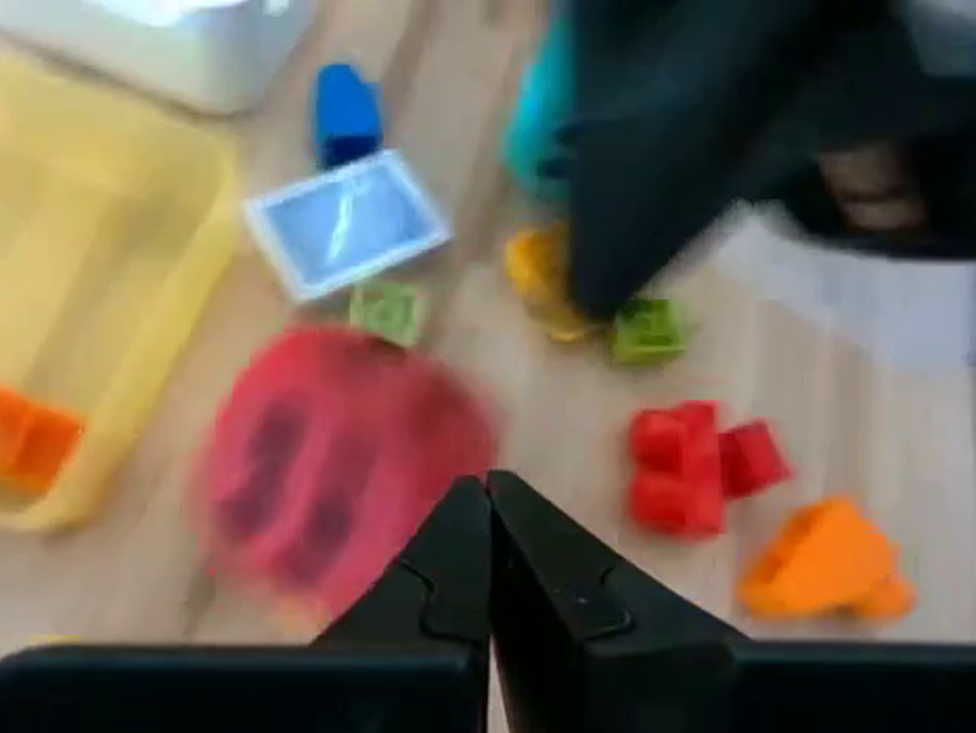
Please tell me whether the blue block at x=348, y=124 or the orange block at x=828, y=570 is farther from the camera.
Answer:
Farther: the blue block
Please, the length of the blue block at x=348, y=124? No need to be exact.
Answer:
I make the blue block at x=348, y=124 about 2 inches.
